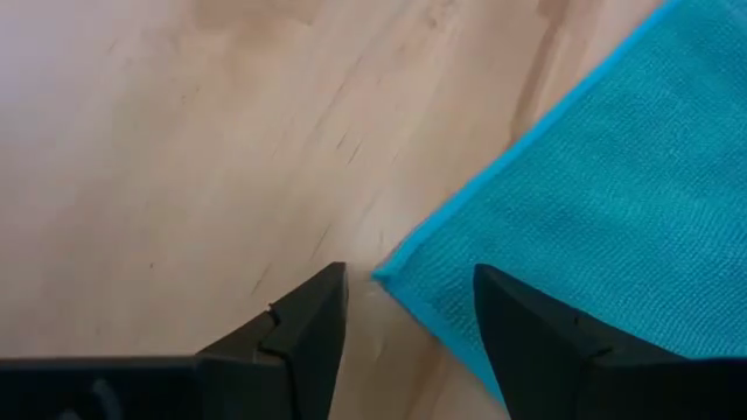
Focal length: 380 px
Operator: Where does the blue towel at (602, 214) sit laterally compared with the fingertips? In centimetres, please. Leave out the unit. Count right as positive.
Robot: +5.4
Operator: The blue towel at (602, 214) relative to the end effector axis, up/down, as seen from the wrist camera? In centimetres, please. Leave out the unit. Use signs: + is up.
Robot: +1.9
